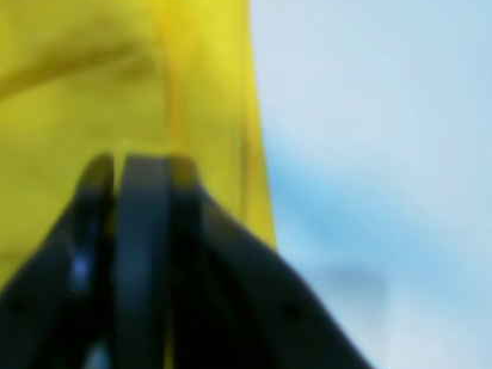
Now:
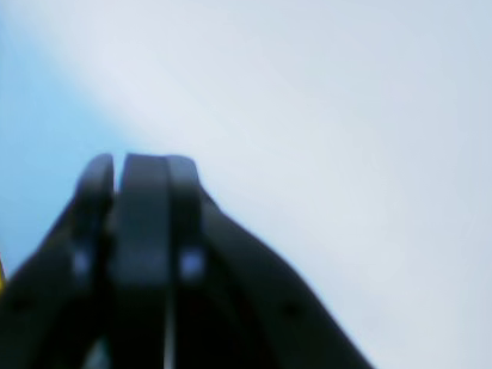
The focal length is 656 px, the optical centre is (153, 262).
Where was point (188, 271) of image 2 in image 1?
on the gripper
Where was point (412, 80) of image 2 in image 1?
[390, 190]
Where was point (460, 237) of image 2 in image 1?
[451, 366]
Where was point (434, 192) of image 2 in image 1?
[419, 318]
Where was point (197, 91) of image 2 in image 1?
hidden
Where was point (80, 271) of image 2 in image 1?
on the gripper
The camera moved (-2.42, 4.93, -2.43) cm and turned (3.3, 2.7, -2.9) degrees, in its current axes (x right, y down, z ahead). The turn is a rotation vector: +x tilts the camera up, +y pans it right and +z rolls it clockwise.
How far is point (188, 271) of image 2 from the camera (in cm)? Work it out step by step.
In image 1: it moves with the camera, so can't triangulate
Estimated depth ≈ 9.2 cm
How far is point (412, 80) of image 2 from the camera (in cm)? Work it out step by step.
In image 1: (390, 190)
Lens distortion: small
Without the rotation = (390, 190) rotated by (-3.3, -2.7, 2.9) degrees = (357, 240)
Disparity in y = 240 - 80 = 160 px
Pixels from centre = 240 - 262 = -22 px
Depth = (focal length · move down - pixels from centre · move ahead) / disparity = (656 · 4.93 - (-22) · (-2.43)) / 160 = (3234.08 - 53.46) / 160 = 3180.62 / 160 = 19.9 cm
